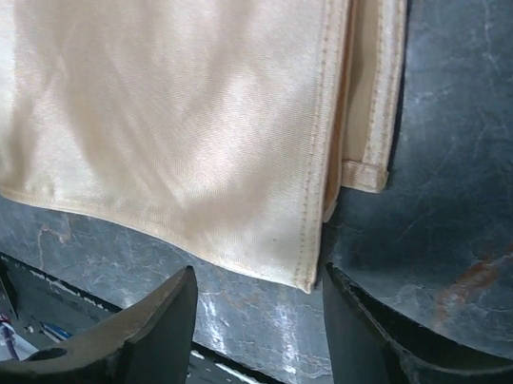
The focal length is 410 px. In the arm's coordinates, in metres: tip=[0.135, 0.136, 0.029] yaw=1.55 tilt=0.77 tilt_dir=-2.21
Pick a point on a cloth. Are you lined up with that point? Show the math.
Cloth: pixel (163, 114)
Where the gripper would land if it went straight down: (287, 256)
Gap right in the picture ≈ -0.068 m
Gap up in the picture ≈ 0.046 m
Picture right, in the arm's axes = (cos(yaw), sin(yaw)) = (cos(1.55), sin(1.55)) = (0.021, 1.000)
Picture up, in the arm's axes = (-sin(yaw), cos(yaw)) = (-1.000, 0.021)
Move = gap right × picture right + gap up × picture up = -0.068 × (0.021, 1.000) + 0.046 × (-1.000, 0.021) = (-0.047, -0.067) m
Goal = tip + move = (0.135, 0.136) + (-0.047, -0.067) = (0.088, 0.069) m
Distance to move = √((-0.047)² + (-0.067)²) = 0.082 m
Lined up (within 0.02 m)? 0.082 ≥ 0.02, so no
